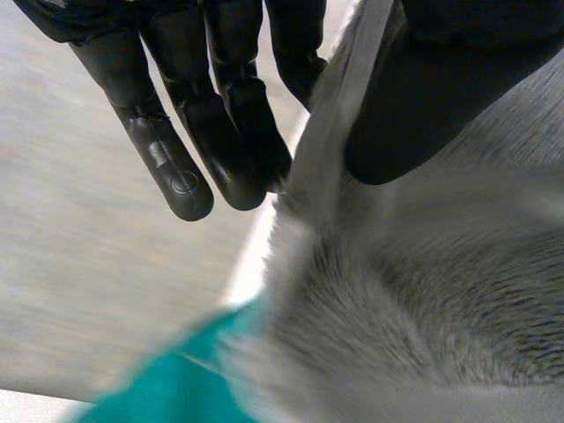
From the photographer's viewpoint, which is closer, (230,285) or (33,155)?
(33,155)

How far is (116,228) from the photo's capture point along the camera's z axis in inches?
21.38

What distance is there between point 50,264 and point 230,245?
27.6 centimetres

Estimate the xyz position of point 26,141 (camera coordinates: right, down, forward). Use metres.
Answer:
(-0.361, -0.103, 0.484)

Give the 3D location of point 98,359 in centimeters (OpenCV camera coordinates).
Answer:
(-29.9, 23.6, 55.6)

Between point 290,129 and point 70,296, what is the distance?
45.6cm

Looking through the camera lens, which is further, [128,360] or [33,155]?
[128,360]

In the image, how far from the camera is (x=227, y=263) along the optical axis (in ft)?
2.04

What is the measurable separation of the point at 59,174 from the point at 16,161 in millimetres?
54

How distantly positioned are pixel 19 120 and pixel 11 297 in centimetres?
25.5

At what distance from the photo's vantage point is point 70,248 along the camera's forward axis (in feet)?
1.71

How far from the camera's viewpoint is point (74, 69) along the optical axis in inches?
19.52

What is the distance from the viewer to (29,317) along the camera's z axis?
51.1cm

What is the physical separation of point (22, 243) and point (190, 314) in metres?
0.28

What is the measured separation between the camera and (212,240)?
60.6 centimetres

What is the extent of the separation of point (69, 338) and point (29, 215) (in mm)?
200

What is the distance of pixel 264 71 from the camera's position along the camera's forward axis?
0.61 meters

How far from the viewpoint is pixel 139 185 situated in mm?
548

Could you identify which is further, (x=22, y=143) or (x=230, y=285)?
(x=230, y=285)

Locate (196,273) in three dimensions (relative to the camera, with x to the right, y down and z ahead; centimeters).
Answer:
(-15.1, 10.3, 60.1)

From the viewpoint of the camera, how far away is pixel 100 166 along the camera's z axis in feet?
1.72
